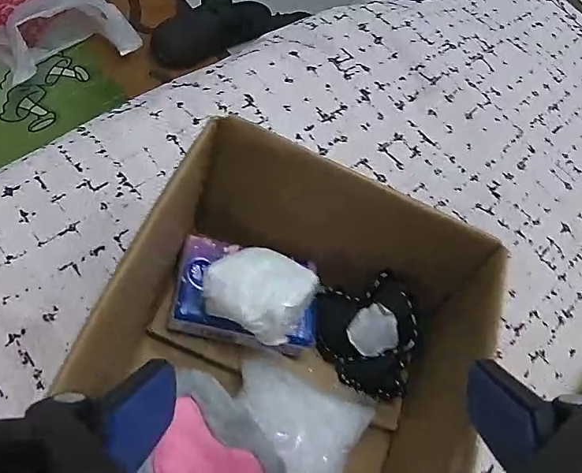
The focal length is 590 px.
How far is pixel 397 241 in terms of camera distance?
0.289 m

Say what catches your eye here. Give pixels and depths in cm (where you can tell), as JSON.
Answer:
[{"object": "black pouch", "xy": [369, 334], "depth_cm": 29.8}, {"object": "blue packet", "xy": [192, 283], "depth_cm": 29.0}, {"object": "patterned bed", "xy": [487, 113], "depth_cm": 45.8}, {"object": "open cardboard box", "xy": [475, 255], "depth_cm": 27.7}, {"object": "clear plastic bag", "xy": [310, 433]}]

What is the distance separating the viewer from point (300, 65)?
1.414 feet

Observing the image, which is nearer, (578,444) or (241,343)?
(578,444)

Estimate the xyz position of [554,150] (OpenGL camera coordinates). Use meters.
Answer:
(0.227, 0.075, -0.468)

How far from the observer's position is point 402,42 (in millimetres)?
477

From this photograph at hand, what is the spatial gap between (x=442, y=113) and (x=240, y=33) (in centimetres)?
74.8

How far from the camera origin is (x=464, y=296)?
0.286 m

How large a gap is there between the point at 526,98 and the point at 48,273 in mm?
423

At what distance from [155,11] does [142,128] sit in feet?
2.911

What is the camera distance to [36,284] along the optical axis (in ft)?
0.948

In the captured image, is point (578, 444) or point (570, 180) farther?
point (570, 180)

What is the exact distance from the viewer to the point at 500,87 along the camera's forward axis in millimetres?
492

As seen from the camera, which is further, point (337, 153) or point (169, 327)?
point (337, 153)

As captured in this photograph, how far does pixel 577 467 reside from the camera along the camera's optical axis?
0.073 meters

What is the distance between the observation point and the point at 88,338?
0.650 feet

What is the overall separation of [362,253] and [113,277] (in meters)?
0.138

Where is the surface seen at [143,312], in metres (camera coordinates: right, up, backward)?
(-0.069, -0.035, -0.268)
